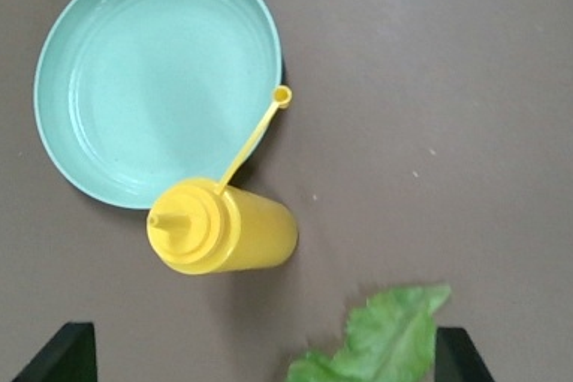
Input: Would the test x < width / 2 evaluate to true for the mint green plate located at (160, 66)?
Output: Yes.
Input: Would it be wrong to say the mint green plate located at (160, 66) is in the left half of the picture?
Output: No.
